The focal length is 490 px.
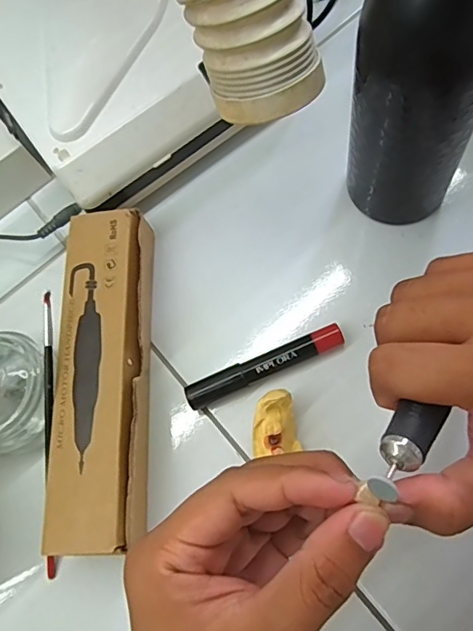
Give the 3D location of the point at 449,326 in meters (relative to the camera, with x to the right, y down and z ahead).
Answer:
(0.084, 0.004, 0.190)

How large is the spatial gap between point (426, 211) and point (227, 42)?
176mm

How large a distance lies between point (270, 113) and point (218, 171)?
0.12 metres

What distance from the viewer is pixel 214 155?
36.7 cm

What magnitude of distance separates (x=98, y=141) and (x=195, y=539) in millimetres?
259

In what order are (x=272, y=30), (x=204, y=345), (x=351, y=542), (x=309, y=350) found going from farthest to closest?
(x=204, y=345), (x=309, y=350), (x=272, y=30), (x=351, y=542)

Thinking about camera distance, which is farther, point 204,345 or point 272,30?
point 204,345

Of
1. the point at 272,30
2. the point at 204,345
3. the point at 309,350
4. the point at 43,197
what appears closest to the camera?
the point at 272,30

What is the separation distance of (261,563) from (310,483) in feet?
0.20

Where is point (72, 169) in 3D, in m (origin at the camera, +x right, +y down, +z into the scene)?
(-0.108, -0.097, 0.332)

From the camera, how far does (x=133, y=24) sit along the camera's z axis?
34.4 cm

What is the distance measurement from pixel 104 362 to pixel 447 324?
20.7 centimetres

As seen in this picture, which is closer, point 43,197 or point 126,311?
point 126,311

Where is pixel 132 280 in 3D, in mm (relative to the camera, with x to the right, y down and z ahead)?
(-68, -24, 333)

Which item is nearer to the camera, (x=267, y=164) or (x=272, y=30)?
(x=272, y=30)

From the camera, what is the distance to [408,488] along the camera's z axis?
180mm

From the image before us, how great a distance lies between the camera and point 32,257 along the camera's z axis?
0.42m

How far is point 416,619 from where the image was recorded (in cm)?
28.2

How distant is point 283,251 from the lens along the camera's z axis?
36.1 centimetres

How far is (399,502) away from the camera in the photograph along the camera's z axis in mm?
177

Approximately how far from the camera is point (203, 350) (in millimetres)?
353

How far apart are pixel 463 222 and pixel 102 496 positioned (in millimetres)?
295

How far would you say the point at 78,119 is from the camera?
0.34 meters
